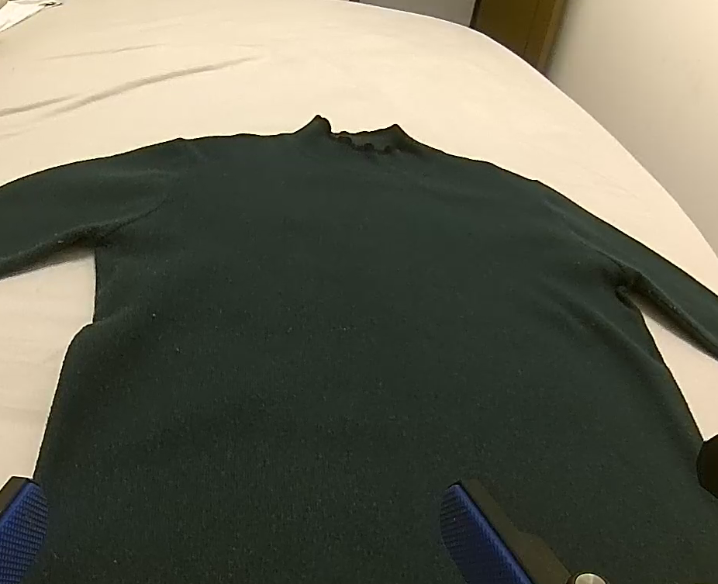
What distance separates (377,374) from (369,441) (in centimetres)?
5.7

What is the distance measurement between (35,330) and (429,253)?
1.183 ft

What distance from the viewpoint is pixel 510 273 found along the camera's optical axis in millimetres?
467

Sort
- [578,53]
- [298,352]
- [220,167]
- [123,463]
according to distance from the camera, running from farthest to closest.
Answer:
[578,53] → [220,167] → [298,352] → [123,463]

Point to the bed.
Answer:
(179, 54)

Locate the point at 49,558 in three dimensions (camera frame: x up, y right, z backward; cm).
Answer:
(-13.6, -15.3, -17.8)

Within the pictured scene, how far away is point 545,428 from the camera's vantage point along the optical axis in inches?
13.26

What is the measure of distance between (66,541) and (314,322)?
22.9 centimetres

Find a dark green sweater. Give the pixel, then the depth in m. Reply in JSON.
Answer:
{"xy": [335, 350], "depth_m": 0.341}

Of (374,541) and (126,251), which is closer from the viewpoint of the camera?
(374,541)

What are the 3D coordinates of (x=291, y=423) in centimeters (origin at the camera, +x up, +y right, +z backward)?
(-8.1, -4.0, -28.6)

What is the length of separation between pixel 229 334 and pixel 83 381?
0.107 m

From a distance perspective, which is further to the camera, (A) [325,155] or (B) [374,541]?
(A) [325,155]

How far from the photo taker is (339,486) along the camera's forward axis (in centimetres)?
26.3

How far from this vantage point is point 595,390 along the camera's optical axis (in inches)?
14.99

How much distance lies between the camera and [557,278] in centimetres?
47.8

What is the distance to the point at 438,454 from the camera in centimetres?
29.9

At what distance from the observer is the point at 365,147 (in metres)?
0.613

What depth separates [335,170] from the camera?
0.552m
